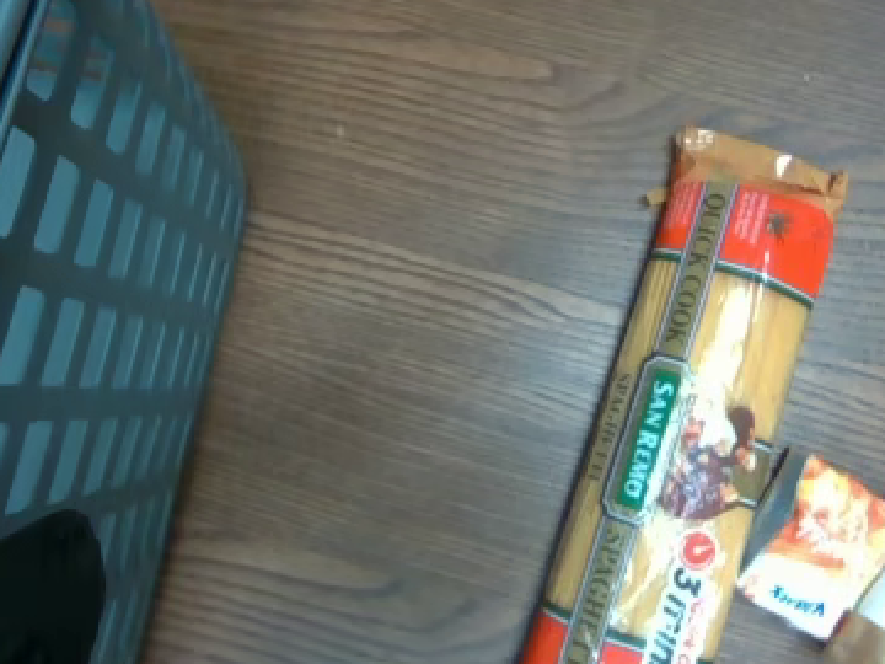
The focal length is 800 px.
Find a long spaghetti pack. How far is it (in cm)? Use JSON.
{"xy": [674, 473], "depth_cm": 37.1}
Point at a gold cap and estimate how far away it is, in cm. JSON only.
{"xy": [866, 655], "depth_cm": 35.2}
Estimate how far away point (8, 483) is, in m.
0.221
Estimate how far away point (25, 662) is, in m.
0.080
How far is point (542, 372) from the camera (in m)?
0.414
